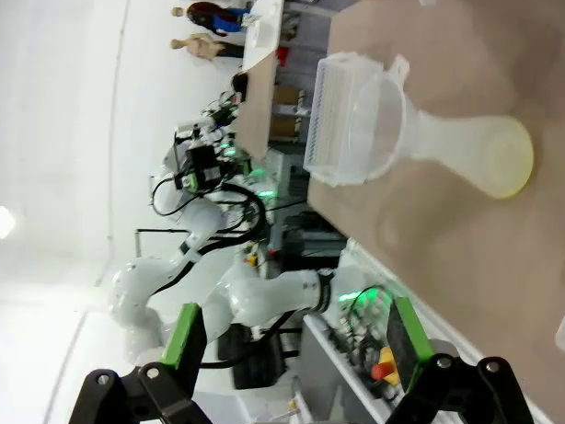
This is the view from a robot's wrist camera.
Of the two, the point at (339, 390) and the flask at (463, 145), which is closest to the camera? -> The flask at (463, 145).
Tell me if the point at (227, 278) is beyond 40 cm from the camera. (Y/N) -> Y.
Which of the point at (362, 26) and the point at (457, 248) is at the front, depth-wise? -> The point at (457, 248).
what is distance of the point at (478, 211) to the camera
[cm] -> Approx. 41.5 cm.
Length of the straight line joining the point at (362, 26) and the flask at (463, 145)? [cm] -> Approx. 46.1 cm.
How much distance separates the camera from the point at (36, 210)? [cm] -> Approx. 378.1 cm.
